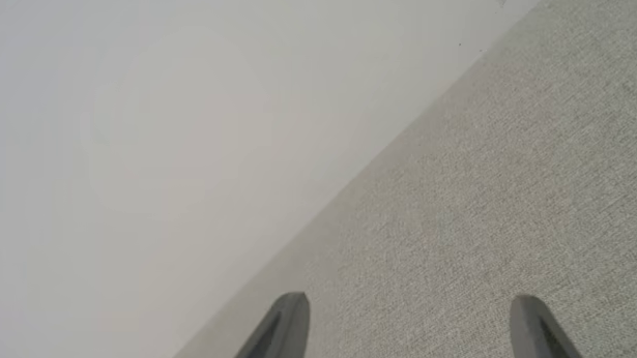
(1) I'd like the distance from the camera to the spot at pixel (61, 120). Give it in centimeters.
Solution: It's roughly 69.0 cm from the lens.
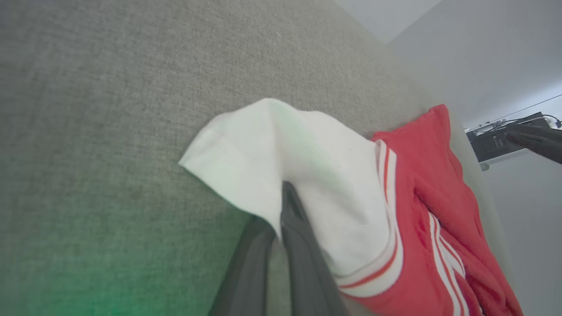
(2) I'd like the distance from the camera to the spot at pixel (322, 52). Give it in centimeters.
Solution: It's roughly 19.8 cm from the lens.
